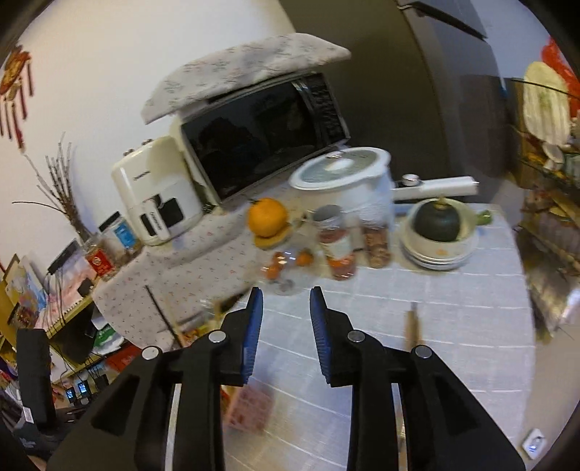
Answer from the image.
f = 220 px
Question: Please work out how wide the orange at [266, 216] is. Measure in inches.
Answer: roughly 2.9 inches

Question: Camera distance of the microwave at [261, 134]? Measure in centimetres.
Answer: roughly 54.4 centimetres

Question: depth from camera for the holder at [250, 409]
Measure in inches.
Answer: roughly 9.0 inches

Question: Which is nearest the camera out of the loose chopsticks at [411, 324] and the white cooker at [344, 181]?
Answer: the loose chopsticks

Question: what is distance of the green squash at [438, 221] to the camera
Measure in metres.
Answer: roughly 0.319 metres

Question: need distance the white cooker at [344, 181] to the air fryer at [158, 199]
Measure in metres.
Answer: roughly 0.487 metres

